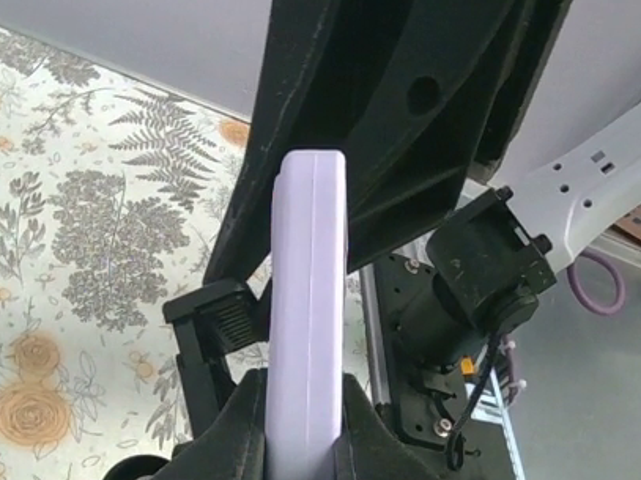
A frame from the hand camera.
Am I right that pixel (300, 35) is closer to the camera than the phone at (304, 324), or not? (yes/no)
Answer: no
